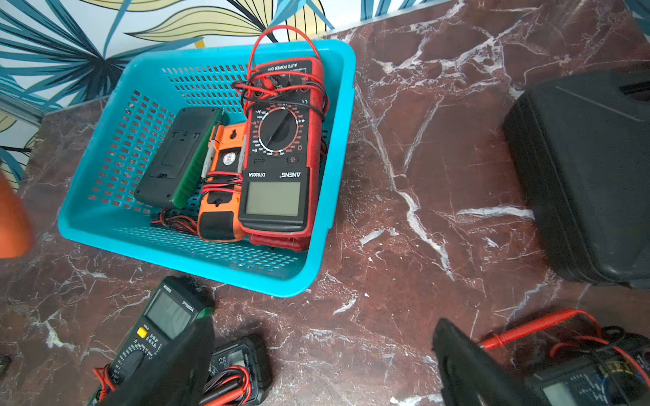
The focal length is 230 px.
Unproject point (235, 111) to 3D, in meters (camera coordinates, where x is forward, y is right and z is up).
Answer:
(0.386, -0.141, 0.140)

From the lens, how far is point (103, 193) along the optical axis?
0.323 metres

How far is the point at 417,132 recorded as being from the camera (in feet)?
1.046

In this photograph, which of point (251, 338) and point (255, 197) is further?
point (251, 338)

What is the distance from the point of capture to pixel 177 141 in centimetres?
36.3

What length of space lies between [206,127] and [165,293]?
0.237 meters

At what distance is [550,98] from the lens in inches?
8.97

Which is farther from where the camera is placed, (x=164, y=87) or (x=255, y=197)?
(x=164, y=87)

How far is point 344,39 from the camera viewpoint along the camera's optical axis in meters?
0.396

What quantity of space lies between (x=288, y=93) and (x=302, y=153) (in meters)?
0.067

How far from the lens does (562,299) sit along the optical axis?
0.766ft

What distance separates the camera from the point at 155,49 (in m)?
0.455

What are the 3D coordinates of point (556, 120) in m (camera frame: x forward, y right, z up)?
(0.221, 0.231, 0.072)

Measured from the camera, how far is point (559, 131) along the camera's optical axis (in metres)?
0.218

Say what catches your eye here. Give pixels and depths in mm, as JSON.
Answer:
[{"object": "red meter", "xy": [278, 141], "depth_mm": 250}]

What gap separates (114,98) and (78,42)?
0.243m

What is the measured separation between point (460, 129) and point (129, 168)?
19.12 inches

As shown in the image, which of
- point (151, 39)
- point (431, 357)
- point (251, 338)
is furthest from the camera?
point (151, 39)
